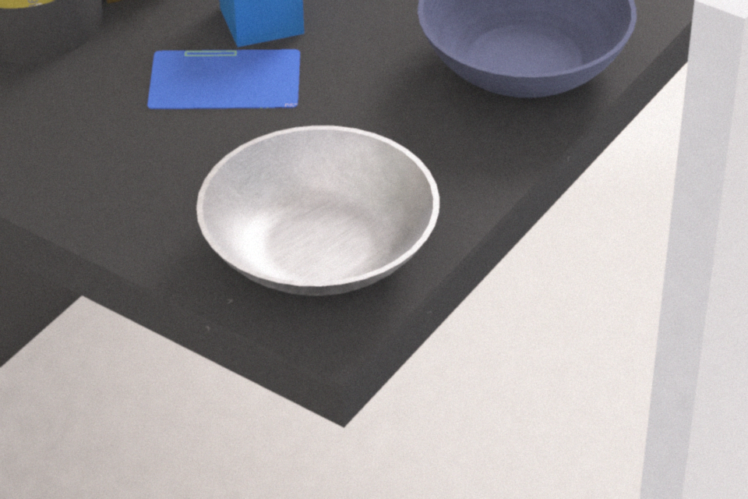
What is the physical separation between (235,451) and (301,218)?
1.128 m

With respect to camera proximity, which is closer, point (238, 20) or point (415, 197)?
point (415, 197)

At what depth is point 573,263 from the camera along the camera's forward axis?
2.424 meters

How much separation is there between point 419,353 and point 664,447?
1.427m

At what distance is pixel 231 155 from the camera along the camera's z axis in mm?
1112

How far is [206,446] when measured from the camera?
2.221 m

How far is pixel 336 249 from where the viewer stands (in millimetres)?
1098

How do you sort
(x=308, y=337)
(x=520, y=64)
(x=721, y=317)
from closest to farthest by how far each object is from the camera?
(x=721, y=317) → (x=308, y=337) → (x=520, y=64)

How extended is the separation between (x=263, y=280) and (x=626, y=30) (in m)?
0.279

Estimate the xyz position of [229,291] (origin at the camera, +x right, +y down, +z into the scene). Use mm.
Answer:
(-75, 22, 1082)

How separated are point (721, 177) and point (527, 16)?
18.60 inches

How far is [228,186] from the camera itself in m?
1.109

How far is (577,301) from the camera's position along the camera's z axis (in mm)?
2377

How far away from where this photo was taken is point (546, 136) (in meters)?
1.171

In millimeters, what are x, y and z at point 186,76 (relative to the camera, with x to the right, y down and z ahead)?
(-109, -101, 1215)

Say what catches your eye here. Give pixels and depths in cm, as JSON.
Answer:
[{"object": "bowl", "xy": [318, 209], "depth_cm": 112.2}]

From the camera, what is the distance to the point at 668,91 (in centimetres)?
265.8

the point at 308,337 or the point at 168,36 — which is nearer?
the point at 308,337
